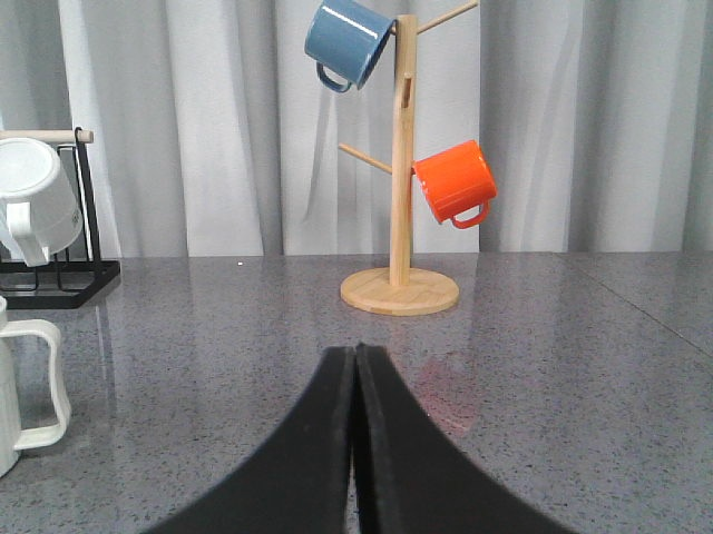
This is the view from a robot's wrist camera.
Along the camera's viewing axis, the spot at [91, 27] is 68 cm out.
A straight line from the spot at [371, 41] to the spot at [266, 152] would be 29 cm long.
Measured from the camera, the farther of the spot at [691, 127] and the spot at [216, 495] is the spot at [691, 127].
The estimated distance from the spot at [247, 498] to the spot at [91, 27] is 76 cm.
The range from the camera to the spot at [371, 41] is 53 cm.
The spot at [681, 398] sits 41 cm from the camera.
